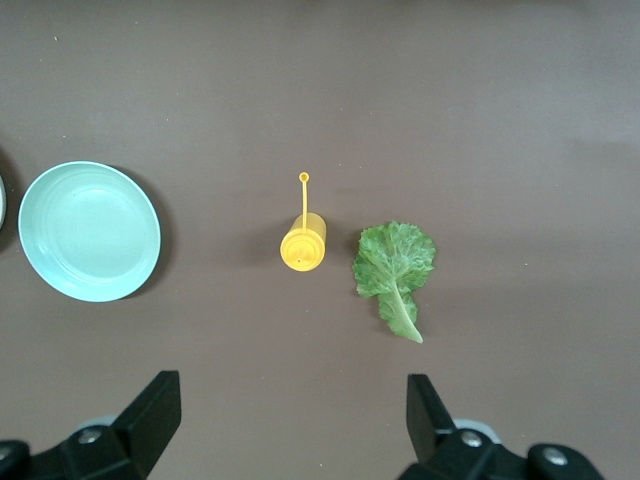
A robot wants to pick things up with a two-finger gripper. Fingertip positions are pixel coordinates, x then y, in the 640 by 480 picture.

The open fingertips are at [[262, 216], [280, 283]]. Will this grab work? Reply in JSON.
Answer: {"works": false, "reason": "slips"}

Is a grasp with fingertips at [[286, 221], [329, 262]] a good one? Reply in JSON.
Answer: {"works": true}

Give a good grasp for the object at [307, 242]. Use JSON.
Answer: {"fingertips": [[275, 233], [332, 253]]}

